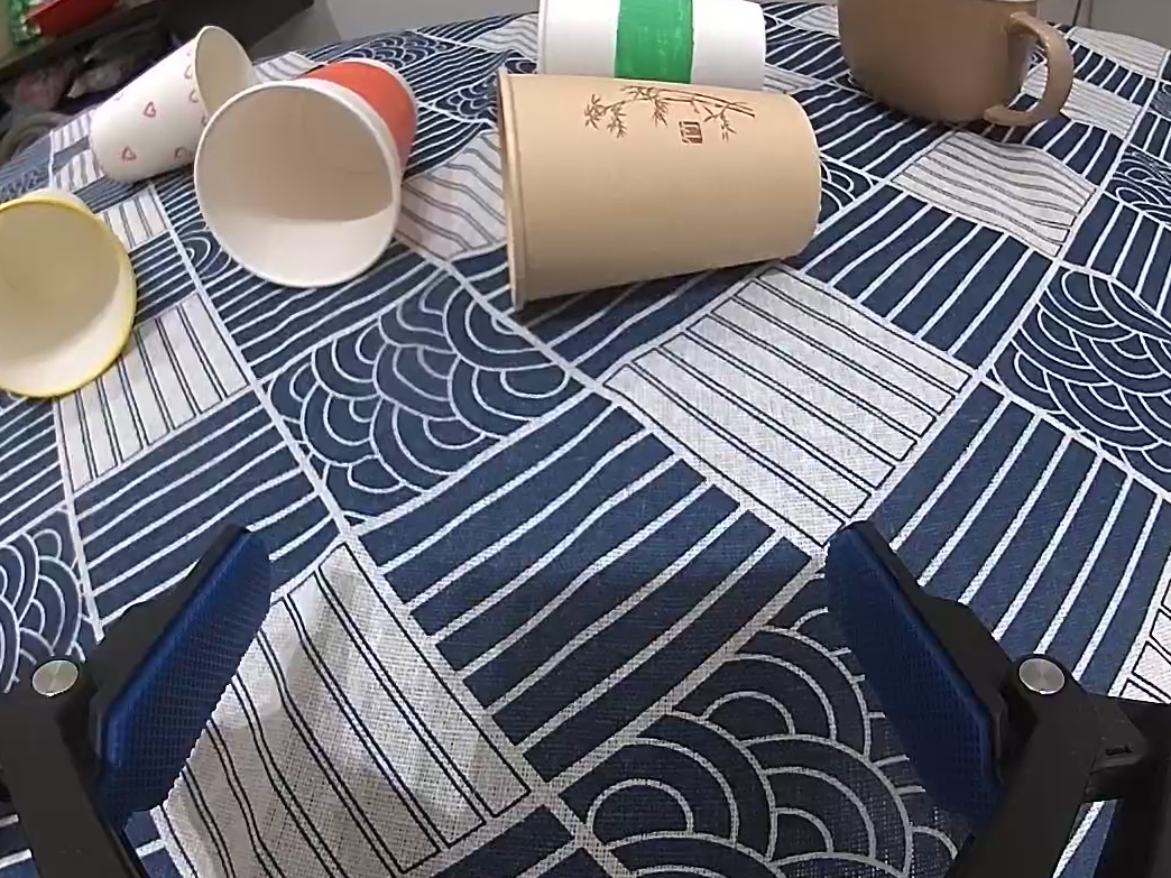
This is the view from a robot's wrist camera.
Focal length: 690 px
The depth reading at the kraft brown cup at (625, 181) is 0.17 m.
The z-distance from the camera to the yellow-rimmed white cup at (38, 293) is 0.21 m.
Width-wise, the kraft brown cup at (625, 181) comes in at 0.05 m.
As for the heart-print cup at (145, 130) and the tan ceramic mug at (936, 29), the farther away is the heart-print cup.
